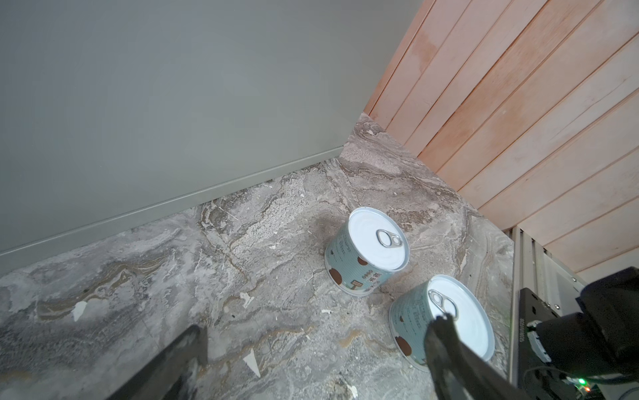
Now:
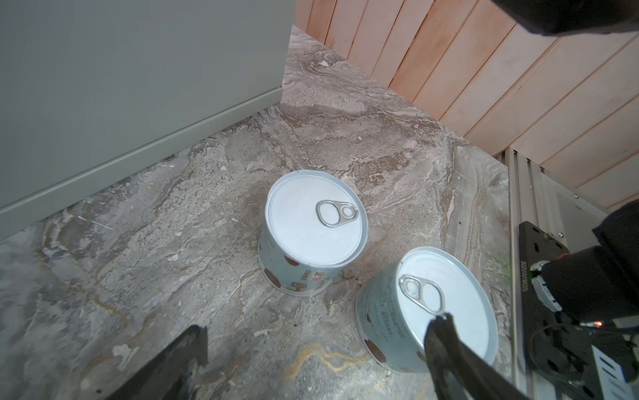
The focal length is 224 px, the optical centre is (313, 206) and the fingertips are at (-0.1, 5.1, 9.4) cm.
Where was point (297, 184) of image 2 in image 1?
[365, 215]
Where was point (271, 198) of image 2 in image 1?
[350, 219]
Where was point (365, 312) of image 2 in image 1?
[398, 315]
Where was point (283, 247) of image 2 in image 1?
[358, 251]
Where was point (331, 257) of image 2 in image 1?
[386, 265]
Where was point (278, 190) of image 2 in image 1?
[354, 215]
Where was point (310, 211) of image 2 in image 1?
[372, 234]
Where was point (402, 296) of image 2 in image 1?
[430, 301]
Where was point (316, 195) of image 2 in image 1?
[376, 225]
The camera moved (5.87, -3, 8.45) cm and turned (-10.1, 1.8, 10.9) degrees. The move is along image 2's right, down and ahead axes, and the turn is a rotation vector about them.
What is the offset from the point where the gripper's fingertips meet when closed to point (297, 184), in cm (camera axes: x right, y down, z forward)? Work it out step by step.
Match in image 1: (365, 215)
Lens distortion: small
With the camera's turn undone = (365, 215) rotated by (10.1, -1.8, -10.9) degrees = (355, 166)
Shift in x = 355 - 297 = 58 px
Pixels from centre = 355 - 313 = 42 px
Depth = (focal length * move right - pixels from centre * move ahead) / shift = (224 * 5.87 - 42 * 8.45) / 58 = (1314.88 - 354.9) / 58 = 959.98 / 58 = 16.6 cm
Right of the camera = (x - centre x) * depth / focal length = (297 - 313) * 16.6 / 224 = -1.2 cm
Down from the camera = (y - centre y) * depth / focal length = (184 - 206) * 16.6 / 224 = -1.6 cm
From the fingertips = (right, down, depth) - fingertips = (-1.2, -1.6, 16.6) - (-0.1, 5.1, 9.4) = (-1.1, -6.7, 7.2) cm
Between the fingers? no
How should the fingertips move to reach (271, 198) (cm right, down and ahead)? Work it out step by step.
Match in image 1: (350, 219)
Lens distortion: small
With the camera's turn undone = (350, 219) rotated by (10.1, -1.8, -10.9) degrees = (341, 173)
Shift in x = 341 - 271 = 70 px
Pixels from centre = 341 - 313 = 28 px
Depth = (focal length * move right - pixels from centre * move ahead) / shift = (224 * 5.87 - 28 * 8.45) / 70 = (1314.88 - 236.6) / 70 = 1078.28 / 70 = 15.4 cm
Right of the camera = (x - centre x) * depth / focal length = (271 - 313) * 15.4 / 224 = -2.9 cm
Down from the camera = (y - centre y) * depth / focal length = (198 - 206) * 15.4 / 224 = -0.6 cm
From the fingertips = (right, down, depth) - fingertips = (-2.9, -0.6, 15.4) - (-0.1, 5.1, 9.4) = (-2.8, -5.7, 6.0) cm
Between the fingers? no
